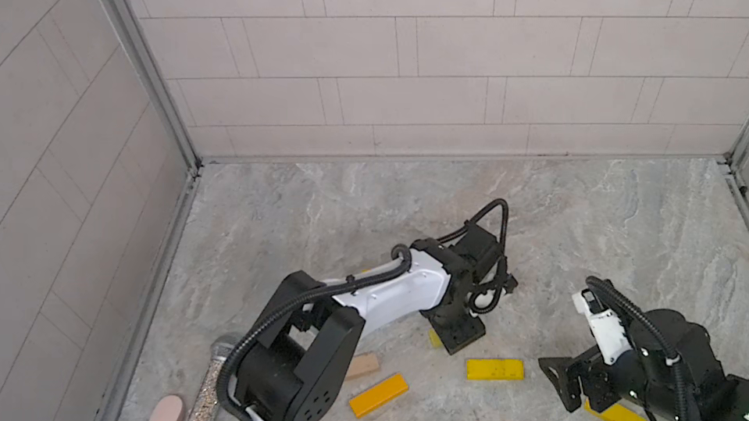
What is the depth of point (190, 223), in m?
1.122
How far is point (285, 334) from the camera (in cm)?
57.2
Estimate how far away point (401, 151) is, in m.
1.252
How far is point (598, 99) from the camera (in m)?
1.169
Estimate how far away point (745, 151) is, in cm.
122.8
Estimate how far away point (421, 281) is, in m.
0.654
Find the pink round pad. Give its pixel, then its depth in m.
(165, 416), 0.859 m
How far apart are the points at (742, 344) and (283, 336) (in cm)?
77.7
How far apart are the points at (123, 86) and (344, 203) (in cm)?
44.9
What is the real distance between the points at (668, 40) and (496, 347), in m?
0.632
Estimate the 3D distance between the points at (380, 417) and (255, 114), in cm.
63.6
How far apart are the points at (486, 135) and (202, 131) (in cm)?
59.6
